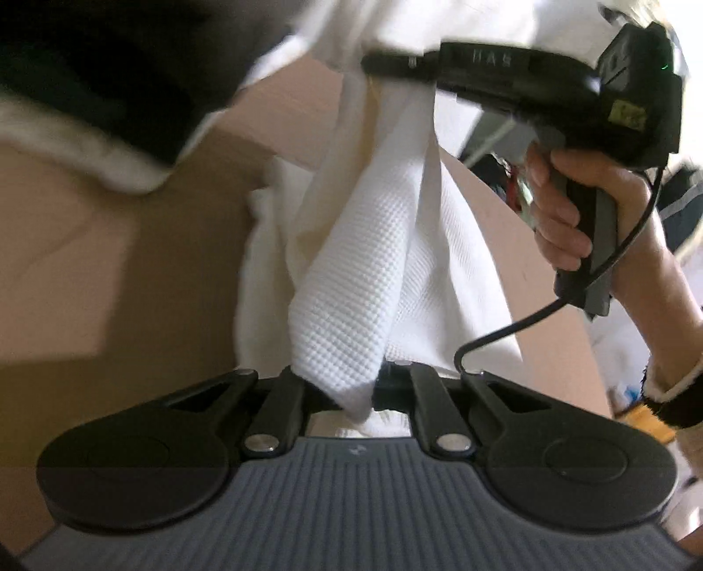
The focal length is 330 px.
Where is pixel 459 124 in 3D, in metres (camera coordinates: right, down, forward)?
(0.306, -0.492, 0.880)

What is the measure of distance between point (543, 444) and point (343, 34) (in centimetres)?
97.3

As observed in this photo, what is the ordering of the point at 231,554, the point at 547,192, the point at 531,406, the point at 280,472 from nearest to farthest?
the point at 231,554 → the point at 280,472 → the point at 531,406 → the point at 547,192

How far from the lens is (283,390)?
86 mm

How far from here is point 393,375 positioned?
104mm

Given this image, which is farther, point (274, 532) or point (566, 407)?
point (566, 407)

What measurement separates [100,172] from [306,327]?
0.206 metres

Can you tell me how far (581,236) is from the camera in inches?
6.82

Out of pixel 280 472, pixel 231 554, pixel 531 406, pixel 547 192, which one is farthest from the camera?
pixel 547 192

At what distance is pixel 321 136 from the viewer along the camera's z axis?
15.38 inches

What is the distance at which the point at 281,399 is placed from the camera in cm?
8.1

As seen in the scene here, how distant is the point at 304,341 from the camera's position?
10.0 centimetres

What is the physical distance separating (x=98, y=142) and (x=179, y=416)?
228 mm

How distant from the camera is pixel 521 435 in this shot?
0.062 meters

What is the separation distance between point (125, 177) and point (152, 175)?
0.89 inches

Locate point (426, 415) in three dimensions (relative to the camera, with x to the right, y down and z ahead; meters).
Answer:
(0.017, 0.032, 0.075)

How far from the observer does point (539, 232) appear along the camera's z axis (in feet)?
0.638

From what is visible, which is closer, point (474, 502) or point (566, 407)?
point (474, 502)

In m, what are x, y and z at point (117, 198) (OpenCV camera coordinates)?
(-0.171, -0.062, 0.182)

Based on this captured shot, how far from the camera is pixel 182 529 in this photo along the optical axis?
0.125 ft

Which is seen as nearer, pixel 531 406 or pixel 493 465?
pixel 493 465

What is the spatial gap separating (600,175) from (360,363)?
17.8 centimetres

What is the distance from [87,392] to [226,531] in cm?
14.3
